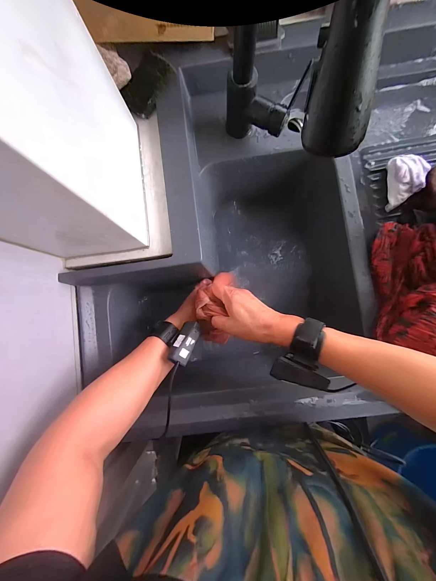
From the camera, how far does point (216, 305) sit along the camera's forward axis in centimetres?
38.4

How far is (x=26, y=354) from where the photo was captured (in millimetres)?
323

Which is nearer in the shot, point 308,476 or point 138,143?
point 308,476

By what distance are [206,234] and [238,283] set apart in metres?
0.134

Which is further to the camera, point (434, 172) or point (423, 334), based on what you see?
point (434, 172)

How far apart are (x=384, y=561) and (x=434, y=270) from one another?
36.0cm

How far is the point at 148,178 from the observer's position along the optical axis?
1.313 ft

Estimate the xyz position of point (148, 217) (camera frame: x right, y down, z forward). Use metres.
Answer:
(-0.113, -0.119, 0.394)

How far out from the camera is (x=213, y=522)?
0.602ft

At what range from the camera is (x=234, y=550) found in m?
0.176

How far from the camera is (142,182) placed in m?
0.398

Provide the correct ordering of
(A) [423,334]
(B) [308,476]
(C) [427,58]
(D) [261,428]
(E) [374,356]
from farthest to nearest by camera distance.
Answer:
1. (C) [427,58]
2. (D) [261,428]
3. (A) [423,334]
4. (E) [374,356]
5. (B) [308,476]

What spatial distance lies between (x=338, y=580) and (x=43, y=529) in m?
0.221

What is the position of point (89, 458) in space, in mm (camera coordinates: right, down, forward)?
(-139, 182, 262)

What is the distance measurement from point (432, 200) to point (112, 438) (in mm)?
583

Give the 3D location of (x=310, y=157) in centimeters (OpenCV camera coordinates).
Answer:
(18.5, -26.6, 48.4)

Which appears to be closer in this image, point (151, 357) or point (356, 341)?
point (356, 341)

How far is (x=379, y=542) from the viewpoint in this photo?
163mm

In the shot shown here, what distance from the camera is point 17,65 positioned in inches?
6.13

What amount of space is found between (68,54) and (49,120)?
84 millimetres

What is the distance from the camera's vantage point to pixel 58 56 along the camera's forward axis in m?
0.200

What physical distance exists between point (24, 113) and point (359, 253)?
447 mm

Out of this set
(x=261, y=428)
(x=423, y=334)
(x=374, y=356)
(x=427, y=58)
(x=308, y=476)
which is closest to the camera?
(x=308, y=476)
